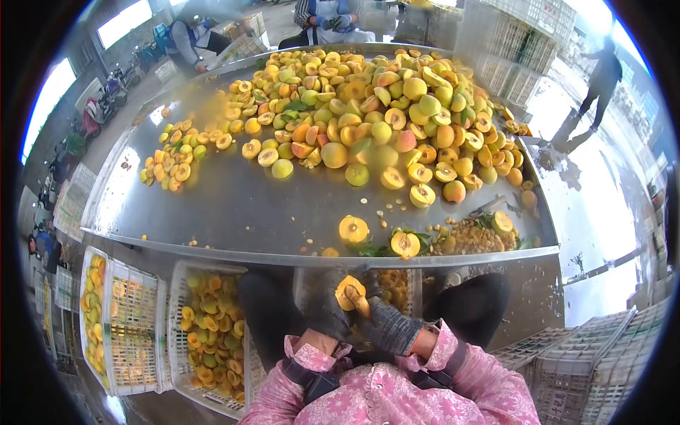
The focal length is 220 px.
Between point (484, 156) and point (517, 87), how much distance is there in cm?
93.8

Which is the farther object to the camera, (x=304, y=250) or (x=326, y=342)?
(x=304, y=250)

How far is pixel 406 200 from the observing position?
53.0cm

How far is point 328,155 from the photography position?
1.712 feet

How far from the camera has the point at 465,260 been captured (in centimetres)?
40.5

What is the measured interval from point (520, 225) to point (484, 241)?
0.204m

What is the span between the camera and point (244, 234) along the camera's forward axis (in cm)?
50.6

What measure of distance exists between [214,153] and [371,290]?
0.702 metres

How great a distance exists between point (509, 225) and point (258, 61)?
1375 mm

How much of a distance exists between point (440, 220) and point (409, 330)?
0.992 feet

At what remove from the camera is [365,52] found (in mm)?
915

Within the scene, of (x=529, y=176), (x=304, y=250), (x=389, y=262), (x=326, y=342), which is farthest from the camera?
(x=529, y=176)

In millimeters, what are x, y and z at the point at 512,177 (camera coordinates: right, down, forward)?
(501, -123, 527)

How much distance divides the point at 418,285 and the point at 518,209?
1.232 ft

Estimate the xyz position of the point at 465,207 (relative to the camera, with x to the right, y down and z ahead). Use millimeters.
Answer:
(305, -25, 517)

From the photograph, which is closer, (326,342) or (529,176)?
(326,342)

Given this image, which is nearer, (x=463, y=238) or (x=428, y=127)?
(x=463, y=238)

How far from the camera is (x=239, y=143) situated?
66.7 cm

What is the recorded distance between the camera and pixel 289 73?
68.9 centimetres

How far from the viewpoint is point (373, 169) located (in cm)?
54.2

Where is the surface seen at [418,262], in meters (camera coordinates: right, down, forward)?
(0.134, 0.089, 0.405)

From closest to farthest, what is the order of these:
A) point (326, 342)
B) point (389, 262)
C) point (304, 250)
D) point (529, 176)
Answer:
1. point (326, 342)
2. point (389, 262)
3. point (304, 250)
4. point (529, 176)

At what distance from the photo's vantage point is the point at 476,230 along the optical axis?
1.451 ft
